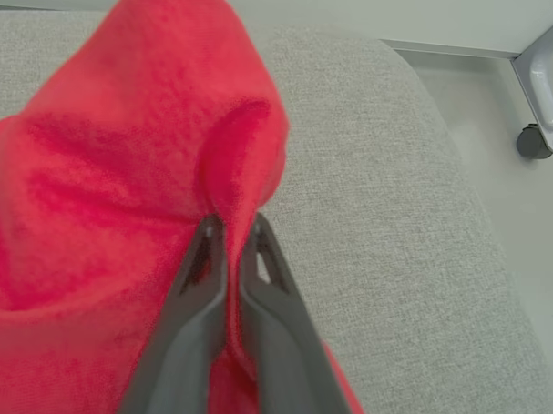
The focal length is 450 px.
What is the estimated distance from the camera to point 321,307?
23.9 centimetres

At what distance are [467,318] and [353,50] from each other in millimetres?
201

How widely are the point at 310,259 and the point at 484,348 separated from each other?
0.112 meters

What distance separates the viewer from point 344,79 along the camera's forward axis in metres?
0.324

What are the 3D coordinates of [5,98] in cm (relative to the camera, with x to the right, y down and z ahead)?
(-14.3, -5.7, 21.9)

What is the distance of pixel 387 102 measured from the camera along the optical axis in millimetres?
332

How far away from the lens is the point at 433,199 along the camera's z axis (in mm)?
305

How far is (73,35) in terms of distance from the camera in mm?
254

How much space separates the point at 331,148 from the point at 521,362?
0.535 feet

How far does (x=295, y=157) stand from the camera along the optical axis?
0.891 ft

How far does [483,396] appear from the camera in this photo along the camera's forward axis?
0.843 ft

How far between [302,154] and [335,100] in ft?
0.189

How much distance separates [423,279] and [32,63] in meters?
0.255

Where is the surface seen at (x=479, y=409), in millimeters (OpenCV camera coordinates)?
(105, 106, 252)

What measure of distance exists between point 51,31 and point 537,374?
34.6 centimetres

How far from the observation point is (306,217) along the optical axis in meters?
0.258

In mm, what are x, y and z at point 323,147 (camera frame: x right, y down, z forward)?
(29, -37, 284)

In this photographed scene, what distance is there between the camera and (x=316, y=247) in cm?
25.2
